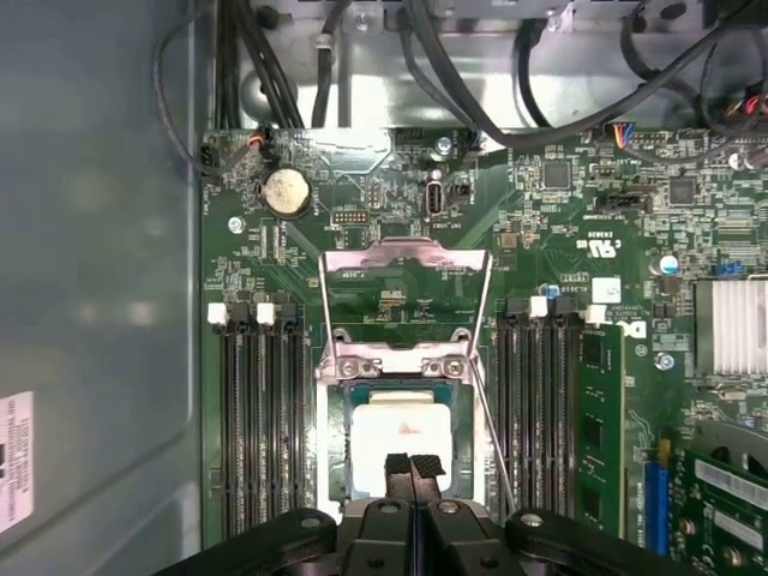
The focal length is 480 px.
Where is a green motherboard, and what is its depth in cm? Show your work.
Pixel: (598, 239)
Opposite edges: (202, 335), (695, 343)
Size in the image = √((695 - 202)² + (343 - 335)²) = 493 px
Actual size ≈ 22.4 cm
Distance from the camera = focal length · actual size / size in the image = 480 · 22.4 / 493 = 21.8 cm
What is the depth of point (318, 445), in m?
0.213
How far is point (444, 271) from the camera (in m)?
0.214
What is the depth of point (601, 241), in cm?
21.6
